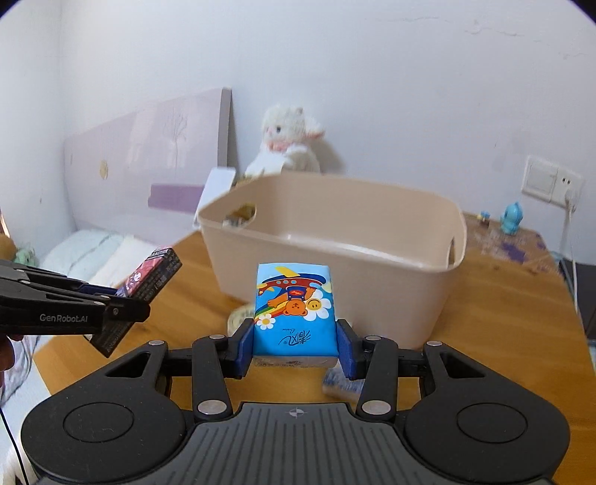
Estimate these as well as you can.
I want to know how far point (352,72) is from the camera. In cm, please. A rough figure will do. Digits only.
53

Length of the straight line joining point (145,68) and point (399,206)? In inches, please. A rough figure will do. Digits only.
41

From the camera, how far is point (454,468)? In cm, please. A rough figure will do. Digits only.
3

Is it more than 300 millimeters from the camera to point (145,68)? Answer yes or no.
Yes

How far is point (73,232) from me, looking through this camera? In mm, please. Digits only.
1415

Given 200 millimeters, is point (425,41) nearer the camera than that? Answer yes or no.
No

